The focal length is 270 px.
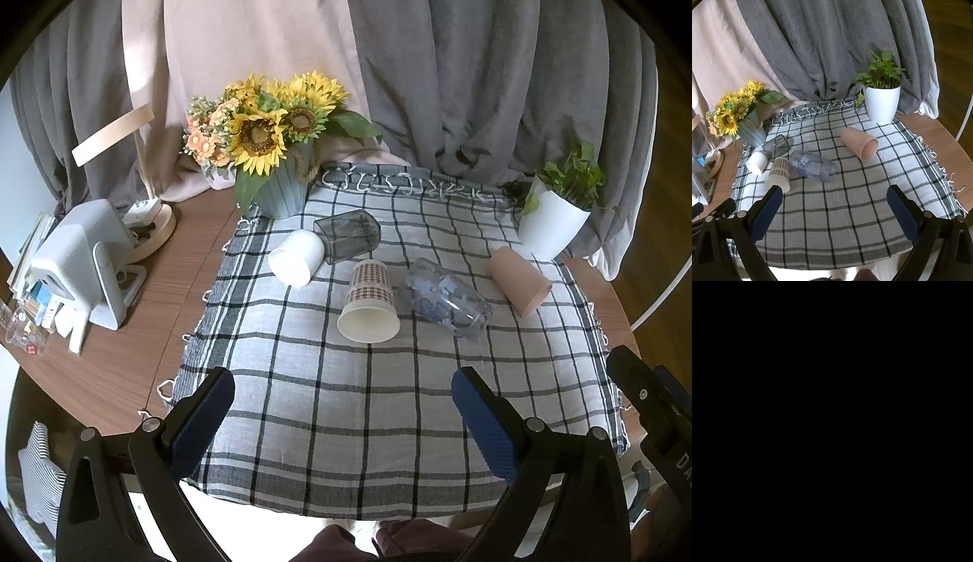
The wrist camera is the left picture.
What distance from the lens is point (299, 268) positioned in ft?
1.208

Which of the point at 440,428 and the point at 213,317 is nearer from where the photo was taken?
the point at 440,428

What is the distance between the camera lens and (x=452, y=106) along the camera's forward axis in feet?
1.323

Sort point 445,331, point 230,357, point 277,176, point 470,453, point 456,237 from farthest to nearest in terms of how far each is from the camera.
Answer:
point 456,237 → point 277,176 → point 445,331 → point 230,357 → point 470,453

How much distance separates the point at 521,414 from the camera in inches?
10.72

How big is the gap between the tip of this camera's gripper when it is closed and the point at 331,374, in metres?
0.198

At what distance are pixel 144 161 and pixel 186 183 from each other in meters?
0.143

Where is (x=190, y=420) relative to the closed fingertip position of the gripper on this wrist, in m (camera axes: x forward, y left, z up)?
(-0.062, 0.049, -0.006)

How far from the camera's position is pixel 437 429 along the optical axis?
0.272 meters

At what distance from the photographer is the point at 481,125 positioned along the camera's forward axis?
0.417 m

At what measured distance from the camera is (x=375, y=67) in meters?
0.391

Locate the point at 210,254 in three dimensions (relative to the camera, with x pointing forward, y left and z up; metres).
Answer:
(0.449, 0.248, 0.072)

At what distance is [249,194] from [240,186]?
0.043 metres

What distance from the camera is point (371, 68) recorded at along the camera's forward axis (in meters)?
0.406

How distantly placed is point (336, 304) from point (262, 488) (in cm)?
26.4

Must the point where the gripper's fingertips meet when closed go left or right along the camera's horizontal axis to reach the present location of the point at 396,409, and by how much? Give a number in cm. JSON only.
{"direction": "right", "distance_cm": 6.4}

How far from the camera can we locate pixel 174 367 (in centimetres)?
31.4

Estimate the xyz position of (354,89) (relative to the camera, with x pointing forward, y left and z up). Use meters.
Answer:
(0.412, -0.023, 0.403)

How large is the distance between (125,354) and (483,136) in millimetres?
777

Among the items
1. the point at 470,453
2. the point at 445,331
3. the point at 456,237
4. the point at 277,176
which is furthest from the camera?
the point at 456,237

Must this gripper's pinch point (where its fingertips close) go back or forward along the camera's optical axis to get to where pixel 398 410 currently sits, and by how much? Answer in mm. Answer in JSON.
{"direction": "forward", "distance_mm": 158}

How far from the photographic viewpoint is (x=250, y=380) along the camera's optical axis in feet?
1.007

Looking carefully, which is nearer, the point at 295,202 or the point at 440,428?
the point at 440,428

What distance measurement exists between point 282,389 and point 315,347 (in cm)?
6.9

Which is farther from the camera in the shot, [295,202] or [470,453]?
[295,202]

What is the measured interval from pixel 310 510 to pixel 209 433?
227mm

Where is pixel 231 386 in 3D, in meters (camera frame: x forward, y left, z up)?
(0.101, 0.047, -0.039)
